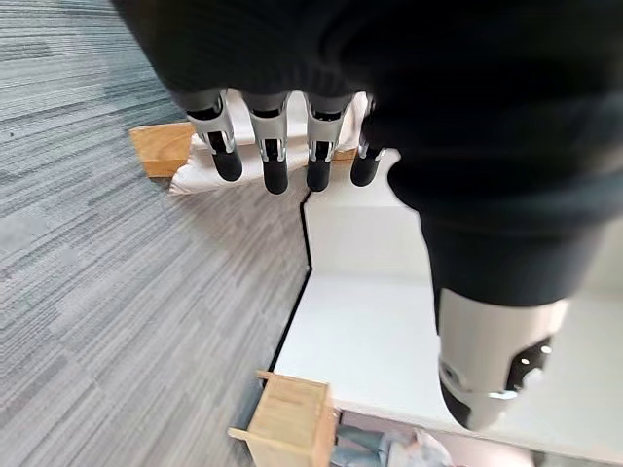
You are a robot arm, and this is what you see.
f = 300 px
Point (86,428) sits 703 mm from the camera.
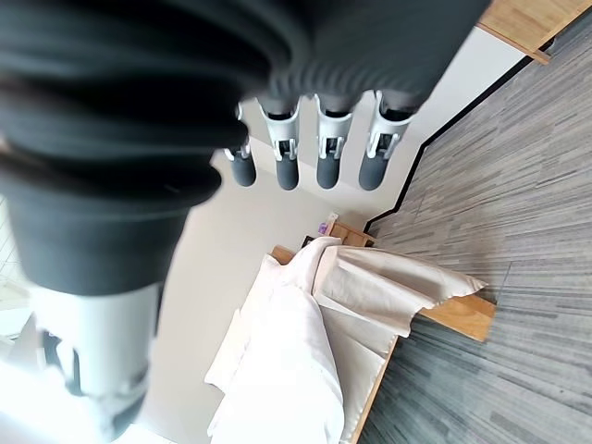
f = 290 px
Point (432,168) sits 1719 mm from the camera.
